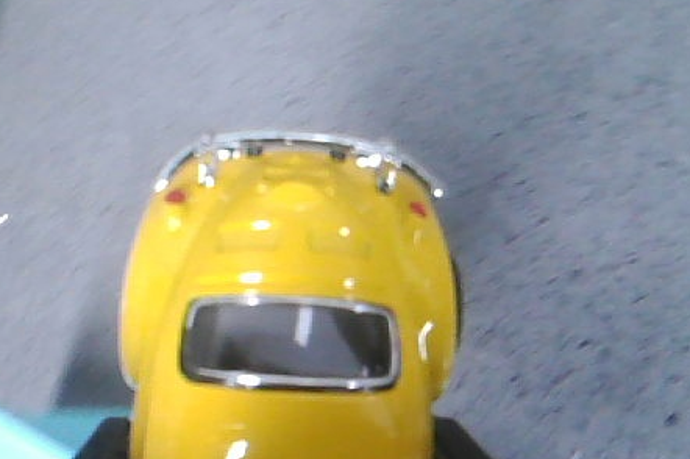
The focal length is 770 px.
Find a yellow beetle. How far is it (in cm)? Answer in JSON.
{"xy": [291, 319], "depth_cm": 8.8}
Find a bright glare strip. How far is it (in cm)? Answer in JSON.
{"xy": [238, 450], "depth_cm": 8.5}
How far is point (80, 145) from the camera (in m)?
0.40
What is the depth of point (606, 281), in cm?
28.6
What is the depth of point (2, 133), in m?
0.43
